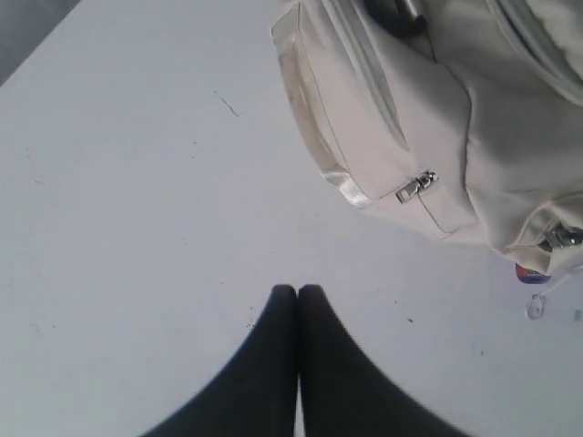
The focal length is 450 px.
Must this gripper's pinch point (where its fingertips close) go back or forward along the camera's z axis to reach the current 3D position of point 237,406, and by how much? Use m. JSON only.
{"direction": "back", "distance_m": 0.054}

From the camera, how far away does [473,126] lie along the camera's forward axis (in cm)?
21.3

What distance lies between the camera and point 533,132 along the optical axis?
8.12 inches

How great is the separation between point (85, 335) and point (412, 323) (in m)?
0.341

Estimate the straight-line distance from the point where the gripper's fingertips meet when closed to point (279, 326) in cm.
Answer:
2.8

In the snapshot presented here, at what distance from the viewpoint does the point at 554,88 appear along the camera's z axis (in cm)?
21.1

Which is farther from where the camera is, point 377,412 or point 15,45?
point 15,45

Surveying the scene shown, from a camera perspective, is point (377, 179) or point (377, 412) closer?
point (377, 412)

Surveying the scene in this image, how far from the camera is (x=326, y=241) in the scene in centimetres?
42.0

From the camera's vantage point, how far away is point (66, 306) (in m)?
0.500

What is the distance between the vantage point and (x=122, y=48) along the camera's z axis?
1.778 ft

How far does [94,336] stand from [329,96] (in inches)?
13.78

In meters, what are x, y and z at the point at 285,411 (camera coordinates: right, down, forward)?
(-0.001, 0.031, 0.066)

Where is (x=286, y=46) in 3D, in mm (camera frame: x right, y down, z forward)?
(-4, -160, 473)

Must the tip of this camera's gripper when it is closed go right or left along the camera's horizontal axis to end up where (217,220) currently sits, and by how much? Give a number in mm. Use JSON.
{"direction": "left", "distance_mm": 77}

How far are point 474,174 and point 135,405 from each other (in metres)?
0.398

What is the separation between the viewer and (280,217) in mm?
441

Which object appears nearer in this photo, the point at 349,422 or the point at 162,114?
the point at 349,422

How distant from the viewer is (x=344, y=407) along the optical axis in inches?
2.58

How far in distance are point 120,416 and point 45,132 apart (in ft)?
1.128

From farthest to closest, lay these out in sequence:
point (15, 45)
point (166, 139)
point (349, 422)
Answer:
1. point (15, 45)
2. point (166, 139)
3. point (349, 422)

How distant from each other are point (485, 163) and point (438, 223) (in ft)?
0.436

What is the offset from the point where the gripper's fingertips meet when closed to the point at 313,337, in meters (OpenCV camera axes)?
(0.003, -0.004, -0.031)

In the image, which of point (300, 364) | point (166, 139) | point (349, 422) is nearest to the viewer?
point (349, 422)

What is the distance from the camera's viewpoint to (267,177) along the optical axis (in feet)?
1.485

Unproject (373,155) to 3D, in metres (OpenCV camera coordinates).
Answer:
(0.072, -0.037, 0.383)

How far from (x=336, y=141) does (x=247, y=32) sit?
0.570 ft
